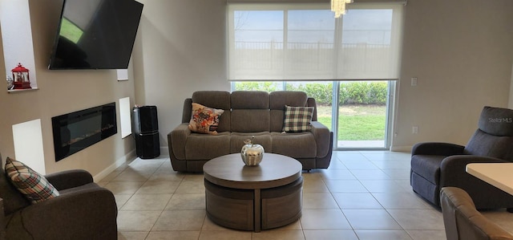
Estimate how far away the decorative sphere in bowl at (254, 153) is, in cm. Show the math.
Edge pixels: (253, 135), (253, 166)
Actual size ≈ 28.2 cm
Apparent size = 166 − 135 = 31 px
Focal length ≈ 320 px
Depth = focal length × actual size ÷ apparent size = 320 × 28.2 ÷ 31 = 291.1 cm
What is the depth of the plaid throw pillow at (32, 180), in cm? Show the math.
Edge pixels: (6, 157), (50, 198)
Actual size ≈ 36.6 cm
Apparent size = √((50 − 6)² + (198 − 157)²) = 60 px
Depth = focal length × actual size ÷ apparent size = 320 × 36.6 ÷ 60 = 195.2 cm
